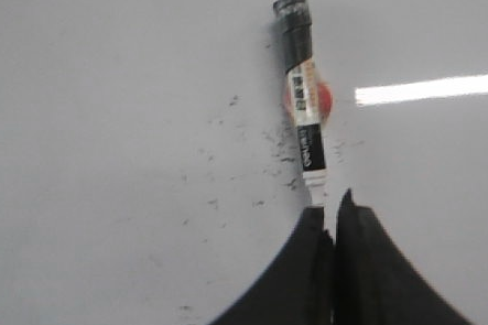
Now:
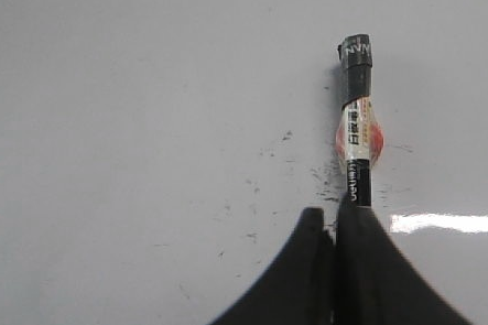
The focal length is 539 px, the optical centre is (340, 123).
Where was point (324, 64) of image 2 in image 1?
[261, 21]
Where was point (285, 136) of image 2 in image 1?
[232, 101]
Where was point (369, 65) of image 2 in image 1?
[308, 24]
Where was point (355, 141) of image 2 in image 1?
[302, 107]
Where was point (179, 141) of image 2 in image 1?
[123, 117]
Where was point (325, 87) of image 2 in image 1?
[266, 46]
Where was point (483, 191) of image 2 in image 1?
[431, 136]
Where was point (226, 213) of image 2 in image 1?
[184, 183]
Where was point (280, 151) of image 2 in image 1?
[229, 117]
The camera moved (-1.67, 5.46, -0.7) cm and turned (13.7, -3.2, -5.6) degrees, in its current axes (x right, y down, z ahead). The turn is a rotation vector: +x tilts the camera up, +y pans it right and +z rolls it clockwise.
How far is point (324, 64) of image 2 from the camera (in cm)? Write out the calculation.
In image 1: (261, 21)
Lens distortion: small
With the camera's turn undone = (261, 21) rotated by (-13.7, 3.2, 5.6) degrees = (297, 146)
Shift in y = 146 - 64 = 82 px
Pixels from centre = 146 - 123 = 23 px
Depth = (focal length × move down - pixels from centre × move ahead) / shift = (539 × 5.46 - 23 × (-0.7)) / 82 = (2942.94 - (-16.1)) / 82 = 2959.04 / 82 = 36.1 cm
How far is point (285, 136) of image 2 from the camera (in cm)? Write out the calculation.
In image 1: (232, 101)
Lens distortion: small
With the camera's turn undone = (232, 101) rotated by (-13.7, 3.2, 5.6) degrees = (258, 222)
Shift in y = 222 - 136 = 86 px
Pixels from centre = 222 - 123 = 99 px
Depth = (focal length × move down - pixels from centre × move ahead) / shift = (539 × 5.46 - 99 × (-0.7)) / 86 = (2942.94 - (-69.3)) / 86 = 3012.24 / 86 = 35.0 cm
